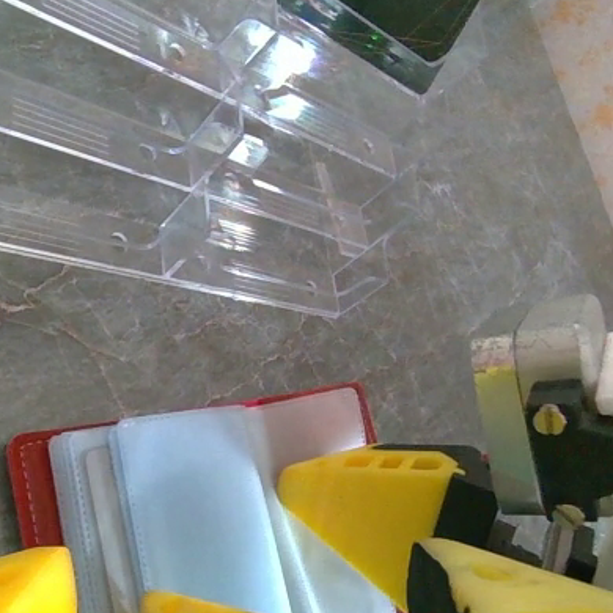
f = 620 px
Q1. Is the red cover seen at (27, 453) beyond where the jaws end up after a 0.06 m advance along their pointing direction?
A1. Yep

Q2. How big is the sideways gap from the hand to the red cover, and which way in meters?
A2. 0.060 to the left

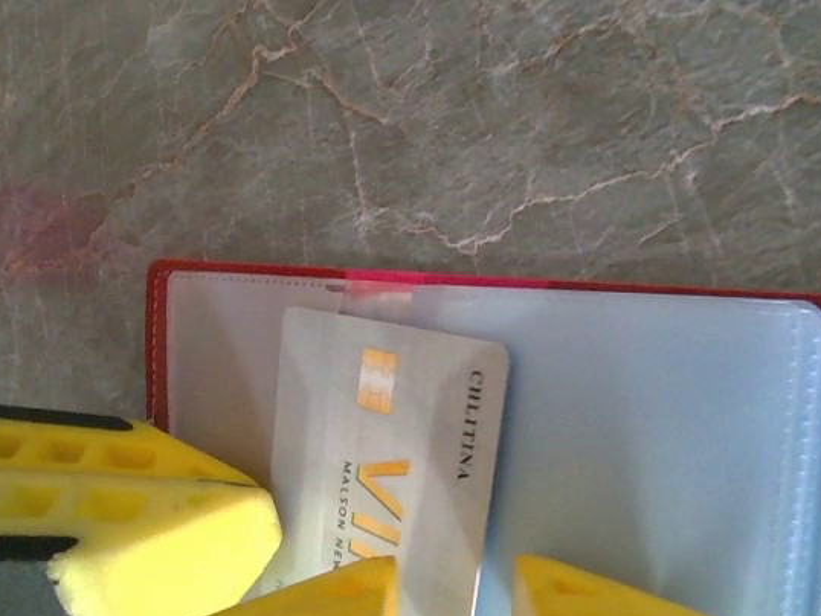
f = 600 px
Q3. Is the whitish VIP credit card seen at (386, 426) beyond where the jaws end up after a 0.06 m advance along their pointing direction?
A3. Nope

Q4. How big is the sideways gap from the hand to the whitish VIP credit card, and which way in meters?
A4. 0.013 to the left

